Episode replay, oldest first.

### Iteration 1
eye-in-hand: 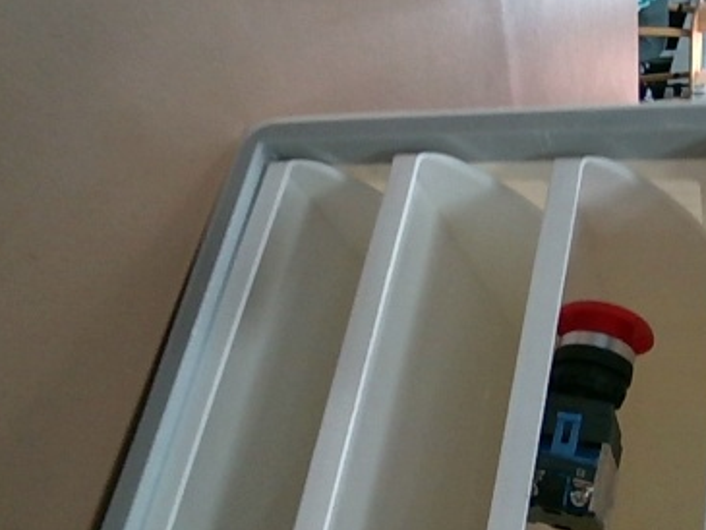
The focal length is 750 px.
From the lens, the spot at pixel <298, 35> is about 39.1cm away.
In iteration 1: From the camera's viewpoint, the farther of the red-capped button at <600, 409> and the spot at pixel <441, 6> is the spot at pixel <441, 6>.

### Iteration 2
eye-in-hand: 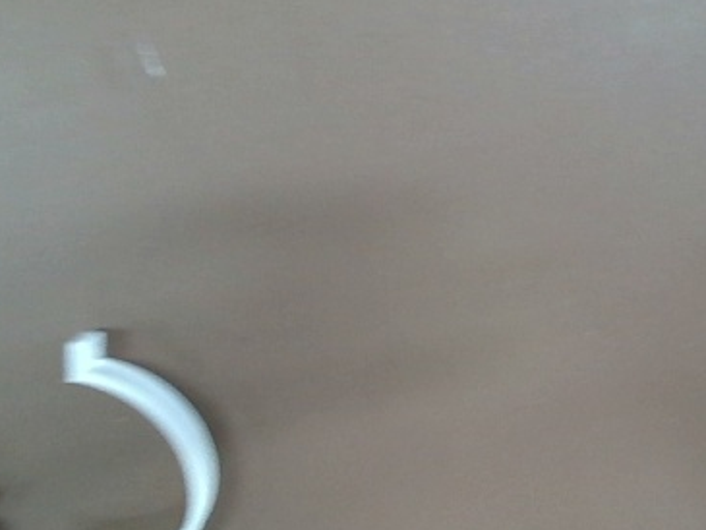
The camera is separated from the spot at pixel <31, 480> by 52.1cm.
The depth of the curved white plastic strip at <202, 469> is 49.0cm.
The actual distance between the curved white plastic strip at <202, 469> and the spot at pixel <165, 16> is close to 27.4cm.
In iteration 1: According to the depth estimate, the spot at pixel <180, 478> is 29.2cm from the camera.
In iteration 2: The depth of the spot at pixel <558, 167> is 43.4cm.
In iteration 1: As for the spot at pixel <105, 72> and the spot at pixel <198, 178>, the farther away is the spot at pixel <198, 178>.
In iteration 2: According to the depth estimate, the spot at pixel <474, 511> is 49.5cm from the camera.
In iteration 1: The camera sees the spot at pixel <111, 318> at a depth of 29.3cm.
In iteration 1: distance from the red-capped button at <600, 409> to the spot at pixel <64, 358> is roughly 18.6cm
